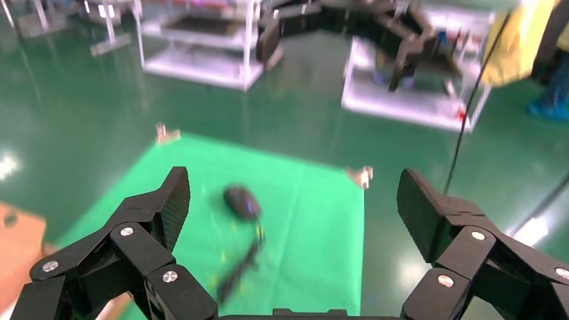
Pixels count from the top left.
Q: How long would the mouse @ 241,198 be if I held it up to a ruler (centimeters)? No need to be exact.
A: 9 centimeters
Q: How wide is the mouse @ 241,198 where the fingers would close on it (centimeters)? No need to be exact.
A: 5 centimeters
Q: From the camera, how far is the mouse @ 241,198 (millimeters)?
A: 690 millimeters
